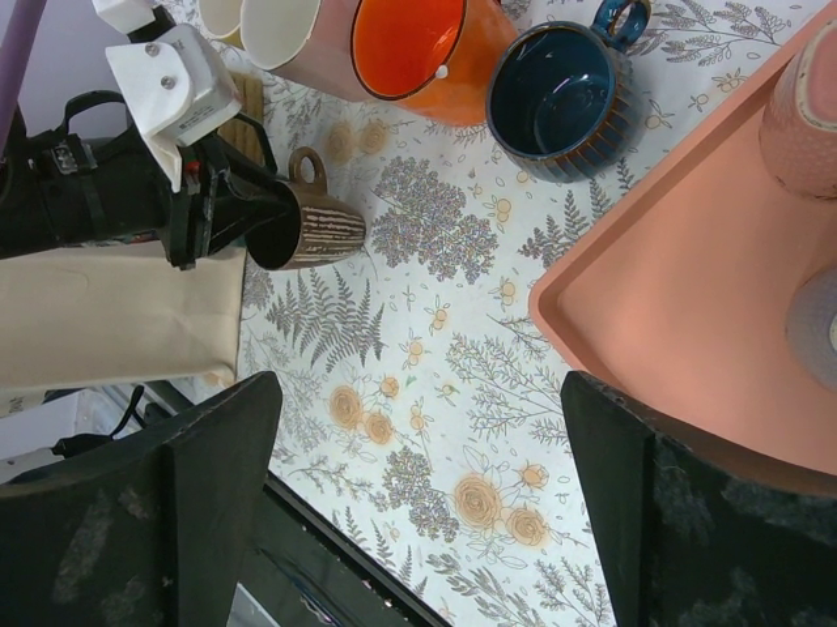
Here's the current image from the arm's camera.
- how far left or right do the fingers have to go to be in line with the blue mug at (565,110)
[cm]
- 9.6 cm right.
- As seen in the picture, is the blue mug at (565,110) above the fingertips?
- Yes.
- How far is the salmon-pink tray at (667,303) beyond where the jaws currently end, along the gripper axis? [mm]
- 114 mm.
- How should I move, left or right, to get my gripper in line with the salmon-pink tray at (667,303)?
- Right.
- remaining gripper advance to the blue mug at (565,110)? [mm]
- 238 mm.
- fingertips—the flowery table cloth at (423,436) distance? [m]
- 0.278 m.
